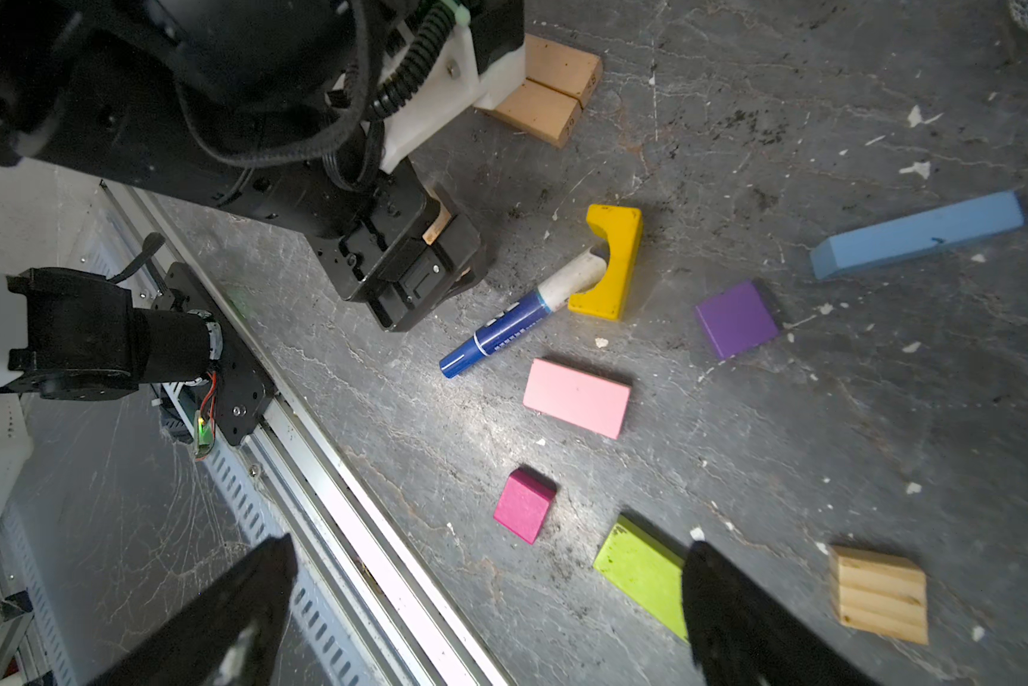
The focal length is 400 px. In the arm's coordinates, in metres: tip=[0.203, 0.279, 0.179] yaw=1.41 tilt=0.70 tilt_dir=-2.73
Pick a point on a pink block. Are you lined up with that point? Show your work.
Pink block: pixel (585, 399)
Going straight down, the gripper lands at: (596, 443)
Gap right in the image ≈ -0.003 m
Gap up in the image ≈ 0.027 m
Image right, in the arm's axes = (cos(yaw), sin(yaw)) = (cos(1.41), sin(1.41)) = (0.160, 0.987)
Image up, in the arm's axes = (-sin(yaw), cos(yaw)) = (-0.987, 0.160)
Move = gap right · image right + gap up · image up = -0.003 · (0.160, 0.987) + 0.027 · (-0.987, 0.160) = (-0.027, 0.001) m
Target = tip + move = (0.203, 0.279) + (-0.027, 0.001) = (0.176, 0.280) m
Distance to move = √((-0.027)² + 0.001²) = 0.027 m
Lined up (within 0.02 m)? 0.027 ≥ 0.02, so no
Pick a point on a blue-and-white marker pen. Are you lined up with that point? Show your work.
Blue-and-white marker pen: pixel (585, 270)
Going straight down, the gripper lands at: (596, 443)
Gap right in the image ≈ 0.000 m
Gap up in the image ≈ 0.097 m
Image right, in the arm's axes = (cos(yaw), sin(yaw)) = (cos(1.41), sin(1.41)) = (0.160, 0.987)
Image up, in the arm's axes = (-sin(yaw), cos(yaw)) = (-0.987, 0.160)
Move = gap right · image right + gap up · image up = 0.000 · (0.160, 0.987) + 0.097 · (-0.987, 0.160) = (-0.096, 0.016) m
Target = tip + move = (0.203, 0.279) + (-0.096, 0.016) = (0.107, 0.295) m
Distance to move = √((-0.096)² + 0.016²) = 0.097 m
Lined up (within 0.02 m)? 0.097 ≥ 0.02, so no
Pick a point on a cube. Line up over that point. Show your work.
Cube: pixel (735, 319)
Going straight down, the gripper lands at: (596, 443)
Gap right in the image ≈ 0.076 m
Gap up in the image ≈ 0.066 m
Image right, in the arm's axes = (cos(yaw), sin(yaw)) = (cos(1.41), sin(1.41)) = (0.160, 0.987)
Image up, in the arm's axes = (-sin(yaw), cos(yaw)) = (-0.987, 0.160)
Move = gap right · image right + gap up · image up = 0.076 · (0.160, 0.987) + 0.066 · (-0.987, 0.160) = (-0.053, 0.086) m
Target = tip + move = (0.203, 0.279) + (-0.053, 0.086) = (0.150, 0.365) m
Distance to move = √((-0.053)² + 0.086²) = 0.101 m
Lined up to begin with (within 0.02 m)? 0.101 ≥ 0.02, so no
